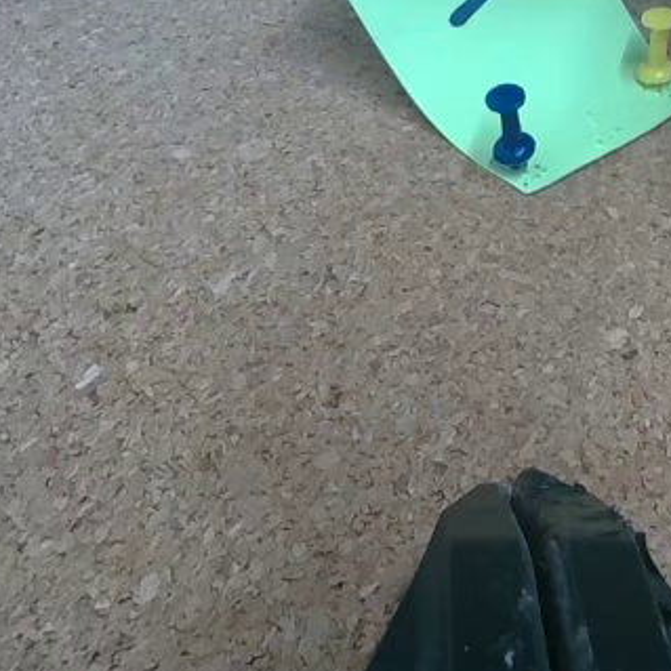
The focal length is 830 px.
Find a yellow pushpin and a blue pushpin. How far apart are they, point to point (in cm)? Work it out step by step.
Yellow pushpin: at (659, 43), depth ≈ 16.6 cm
Blue pushpin: at (512, 127), depth ≈ 14.3 cm
Gap across the image ≈ 4.1 cm
Depth gap = 16.6 - 14.3 = 2.3 cm
Straight-line distance = √(gap across the image² + depth gap²) = √(4.1² + 2.3²) = 4.7 cm
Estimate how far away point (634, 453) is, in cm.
11.4
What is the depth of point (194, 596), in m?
0.10
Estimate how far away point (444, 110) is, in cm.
16.1
